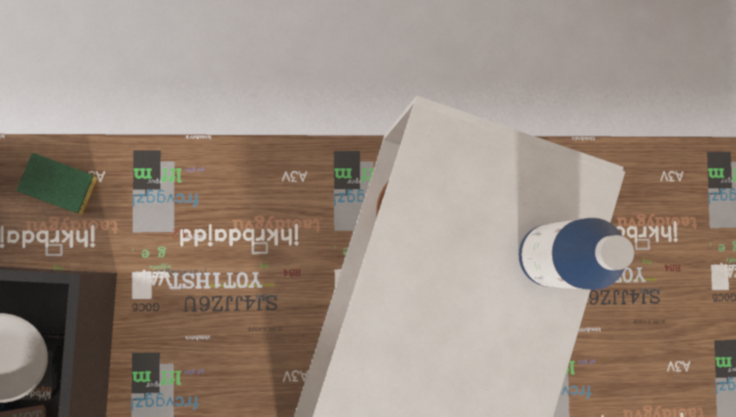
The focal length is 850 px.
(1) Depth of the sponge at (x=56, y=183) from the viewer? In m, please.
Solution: 1.135 m, roughly.
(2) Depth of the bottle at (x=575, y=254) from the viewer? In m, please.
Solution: 0.784 m, roughly.
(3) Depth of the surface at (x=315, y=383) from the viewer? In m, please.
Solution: 1.173 m, roughly.
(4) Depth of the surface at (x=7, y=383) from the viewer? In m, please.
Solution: 1.026 m, roughly.
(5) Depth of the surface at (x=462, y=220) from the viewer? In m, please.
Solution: 0.930 m, roughly.
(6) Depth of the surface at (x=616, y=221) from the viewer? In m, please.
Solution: 1.242 m, roughly.
